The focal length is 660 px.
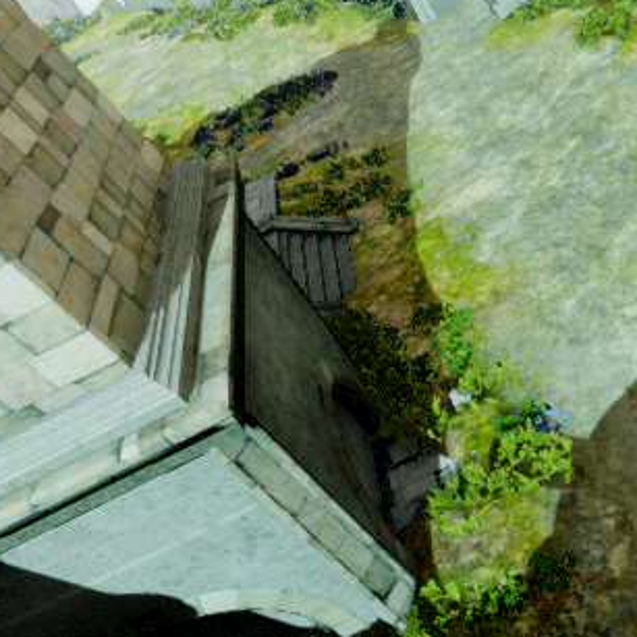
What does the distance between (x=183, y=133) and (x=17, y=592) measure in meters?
24.4

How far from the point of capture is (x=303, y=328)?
10.4 meters

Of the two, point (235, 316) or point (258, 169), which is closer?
point (235, 316)

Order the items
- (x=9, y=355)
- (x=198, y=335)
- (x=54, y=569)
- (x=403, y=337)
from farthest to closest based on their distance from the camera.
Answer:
(x=403, y=337), (x=54, y=569), (x=198, y=335), (x=9, y=355)

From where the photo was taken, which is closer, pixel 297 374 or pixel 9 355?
pixel 9 355

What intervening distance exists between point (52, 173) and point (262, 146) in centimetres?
1859

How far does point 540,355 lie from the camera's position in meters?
11.0

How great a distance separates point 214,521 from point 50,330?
2751 mm

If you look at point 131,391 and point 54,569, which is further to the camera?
point 54,569

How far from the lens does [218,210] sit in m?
9.05

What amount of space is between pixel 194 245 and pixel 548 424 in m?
5.92

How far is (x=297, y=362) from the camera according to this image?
30.7ft

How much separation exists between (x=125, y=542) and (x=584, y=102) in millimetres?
14241

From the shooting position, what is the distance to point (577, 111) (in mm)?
15583

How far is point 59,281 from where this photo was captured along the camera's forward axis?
620 cm

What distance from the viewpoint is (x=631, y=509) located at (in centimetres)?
846

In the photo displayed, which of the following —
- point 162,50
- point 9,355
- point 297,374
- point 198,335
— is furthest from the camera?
point 162,50

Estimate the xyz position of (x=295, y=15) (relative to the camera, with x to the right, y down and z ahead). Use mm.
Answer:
(-863, -14368, 32241)

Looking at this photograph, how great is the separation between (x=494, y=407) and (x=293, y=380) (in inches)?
157

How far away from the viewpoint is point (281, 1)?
3458 centimetres

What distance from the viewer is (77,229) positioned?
6.90 m

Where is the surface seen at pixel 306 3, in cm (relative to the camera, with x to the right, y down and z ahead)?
(-38, -1520, 3266)

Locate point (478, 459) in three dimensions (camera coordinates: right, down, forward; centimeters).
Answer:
(262, 230, 1049)
